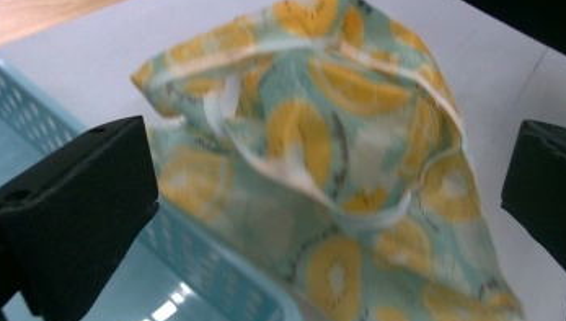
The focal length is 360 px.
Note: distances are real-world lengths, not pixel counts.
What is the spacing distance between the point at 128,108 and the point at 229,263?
0.619 feet

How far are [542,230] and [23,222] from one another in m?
0.10

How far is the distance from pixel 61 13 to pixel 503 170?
48.1cm

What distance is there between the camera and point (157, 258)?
23.4cm

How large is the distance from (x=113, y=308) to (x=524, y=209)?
22.1cm

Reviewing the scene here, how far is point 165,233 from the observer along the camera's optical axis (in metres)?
0.19

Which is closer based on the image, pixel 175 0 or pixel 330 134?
pixel 330 134

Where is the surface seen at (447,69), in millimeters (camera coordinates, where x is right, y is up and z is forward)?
(194, 108, 405)

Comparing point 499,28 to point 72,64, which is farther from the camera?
point 499,28

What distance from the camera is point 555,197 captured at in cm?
7.1

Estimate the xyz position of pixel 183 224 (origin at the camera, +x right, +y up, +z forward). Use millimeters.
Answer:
(-46, -30, 169)

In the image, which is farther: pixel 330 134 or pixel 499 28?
pixel 499 28

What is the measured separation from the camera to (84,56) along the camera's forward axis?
1.064ft

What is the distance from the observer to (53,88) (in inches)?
11.92

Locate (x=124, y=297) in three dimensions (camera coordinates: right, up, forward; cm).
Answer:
(-9.5, -8.3, 21.9)

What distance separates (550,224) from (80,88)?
330 mm

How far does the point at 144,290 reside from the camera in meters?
0.22

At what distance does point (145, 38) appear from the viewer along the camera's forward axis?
0.35 meters

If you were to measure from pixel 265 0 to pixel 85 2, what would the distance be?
0.20 metres

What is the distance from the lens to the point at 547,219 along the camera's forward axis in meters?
0.07

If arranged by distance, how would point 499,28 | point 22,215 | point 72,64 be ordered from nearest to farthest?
point 22,215 → point 72,64 → point 499,28

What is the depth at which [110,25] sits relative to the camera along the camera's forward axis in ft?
1.16

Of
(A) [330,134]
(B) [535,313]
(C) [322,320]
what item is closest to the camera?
(A) [330,134]
